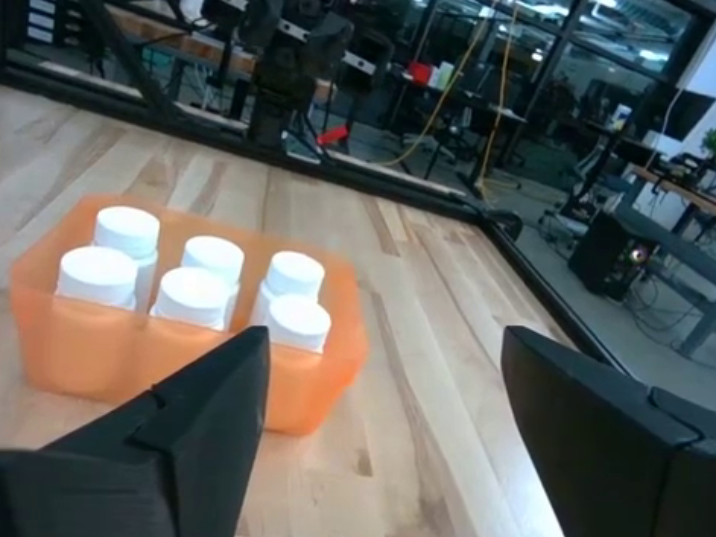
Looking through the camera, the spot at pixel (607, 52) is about 4.11 m away.
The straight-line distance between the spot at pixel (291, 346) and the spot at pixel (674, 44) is 4.98 m.
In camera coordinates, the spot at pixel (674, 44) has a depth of 4.06 m.
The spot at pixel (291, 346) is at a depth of 0.25 m.
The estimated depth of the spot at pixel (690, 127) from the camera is 3.46 m.
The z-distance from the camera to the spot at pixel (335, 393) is 0.27 m.
